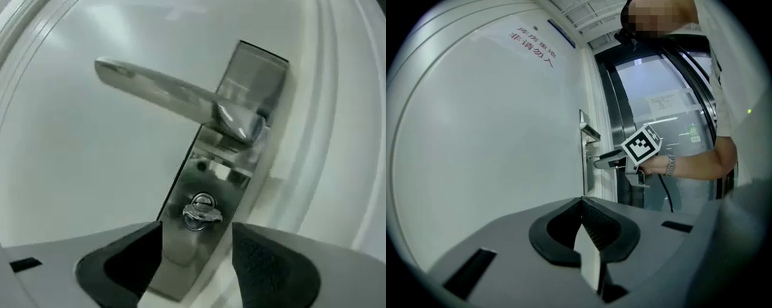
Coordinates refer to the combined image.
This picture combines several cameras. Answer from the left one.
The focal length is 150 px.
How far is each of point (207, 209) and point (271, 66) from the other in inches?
7.12

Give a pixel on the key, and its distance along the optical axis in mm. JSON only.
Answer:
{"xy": [198, 213], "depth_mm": 139}

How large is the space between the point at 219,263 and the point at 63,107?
0.949ft

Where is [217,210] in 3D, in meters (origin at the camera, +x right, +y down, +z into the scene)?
(0.025, 0.055, 0.138)

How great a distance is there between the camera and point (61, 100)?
170 mm

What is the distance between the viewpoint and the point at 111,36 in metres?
0.174

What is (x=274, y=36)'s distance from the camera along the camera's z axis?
0.517ft

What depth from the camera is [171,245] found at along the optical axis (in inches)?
5.48

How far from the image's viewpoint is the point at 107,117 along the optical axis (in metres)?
0.163

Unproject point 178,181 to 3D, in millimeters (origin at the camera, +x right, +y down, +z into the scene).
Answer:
(-15, 27, 144)

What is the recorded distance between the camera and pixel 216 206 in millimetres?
138

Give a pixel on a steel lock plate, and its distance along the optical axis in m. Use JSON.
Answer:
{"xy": [216, 167], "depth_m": 0.141}

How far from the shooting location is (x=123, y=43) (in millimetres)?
171

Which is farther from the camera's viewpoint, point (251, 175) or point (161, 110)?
point (161, 110)

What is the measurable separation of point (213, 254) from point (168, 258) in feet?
0.162

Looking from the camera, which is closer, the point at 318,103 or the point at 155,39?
the point at 318,103

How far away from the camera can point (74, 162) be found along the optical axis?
161 mm

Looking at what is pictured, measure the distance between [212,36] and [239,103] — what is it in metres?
0.108
